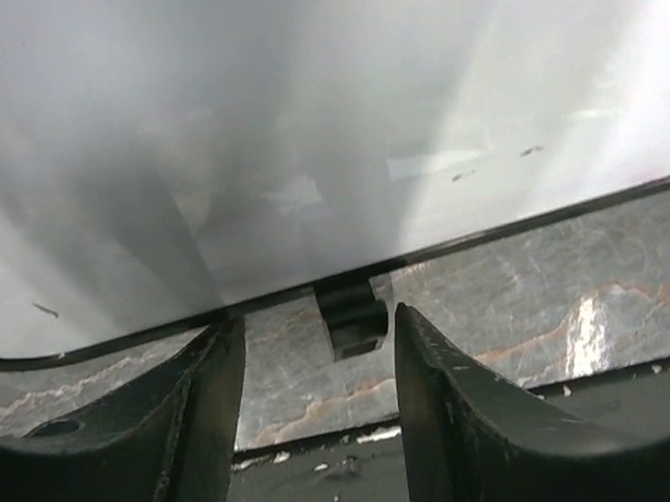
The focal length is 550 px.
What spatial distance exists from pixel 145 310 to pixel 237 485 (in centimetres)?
6.8

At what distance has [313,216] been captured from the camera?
0.438 feet

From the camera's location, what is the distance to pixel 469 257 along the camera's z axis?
15.5 cm

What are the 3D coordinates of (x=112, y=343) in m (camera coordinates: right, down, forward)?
(-0.061, 0.025, 0.149)

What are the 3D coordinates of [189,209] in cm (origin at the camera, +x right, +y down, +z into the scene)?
(-3.2, -0.9, 12.3)

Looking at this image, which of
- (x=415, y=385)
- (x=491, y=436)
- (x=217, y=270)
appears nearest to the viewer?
(x=491, y=436)

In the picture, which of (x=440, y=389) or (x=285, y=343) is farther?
(x=285, y=343)

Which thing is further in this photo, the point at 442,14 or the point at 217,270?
the point at 217,270

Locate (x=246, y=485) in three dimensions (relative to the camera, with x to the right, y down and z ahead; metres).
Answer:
(-0.029, 0.075, 0.175)

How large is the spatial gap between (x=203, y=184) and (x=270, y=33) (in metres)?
0.037

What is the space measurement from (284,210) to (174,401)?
0.055 m

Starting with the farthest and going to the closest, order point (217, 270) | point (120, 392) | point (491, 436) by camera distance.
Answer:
1. point (217, 270)
2. point (120, 392)
3. point (491, 436)

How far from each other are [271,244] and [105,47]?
0.207 feet

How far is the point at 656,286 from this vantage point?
172 millimetres

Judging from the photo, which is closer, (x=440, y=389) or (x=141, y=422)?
(x=141, y=422)

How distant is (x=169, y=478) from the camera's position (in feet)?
0.257

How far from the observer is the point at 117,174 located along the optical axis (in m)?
0.109

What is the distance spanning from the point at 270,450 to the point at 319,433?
0.054 ft

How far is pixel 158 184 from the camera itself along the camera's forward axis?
114 millimetres

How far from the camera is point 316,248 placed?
0.143 metres

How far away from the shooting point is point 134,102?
3.85 inches

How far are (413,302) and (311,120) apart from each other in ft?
0.224

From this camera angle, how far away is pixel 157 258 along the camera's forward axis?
133 millimetres
